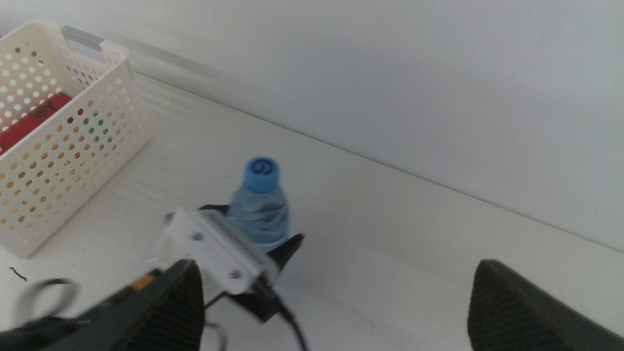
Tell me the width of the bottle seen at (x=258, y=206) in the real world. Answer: 0.057 m
